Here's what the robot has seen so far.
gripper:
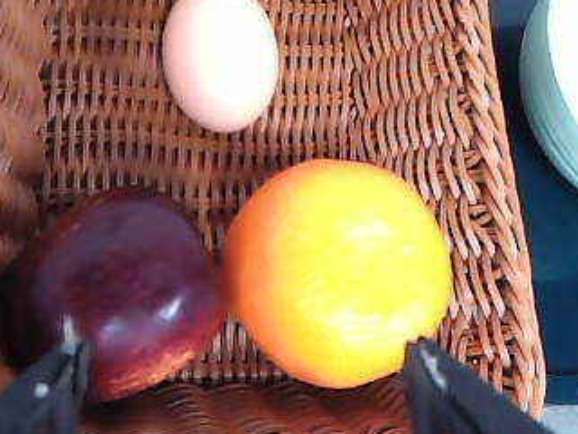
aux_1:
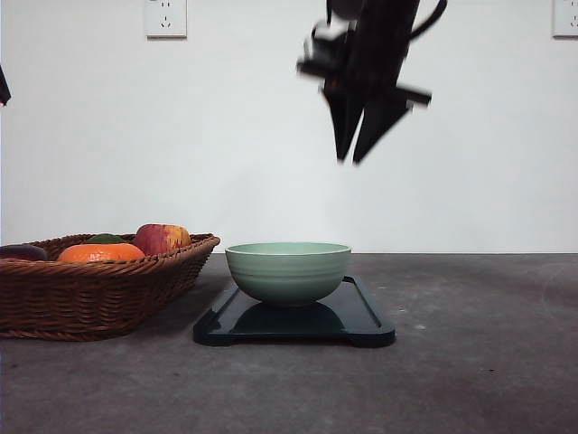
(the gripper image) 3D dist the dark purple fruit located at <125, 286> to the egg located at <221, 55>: 9.7 centimeters
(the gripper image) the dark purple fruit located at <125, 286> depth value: 23.5 centimeters
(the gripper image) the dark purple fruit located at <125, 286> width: 7.0 centimeters
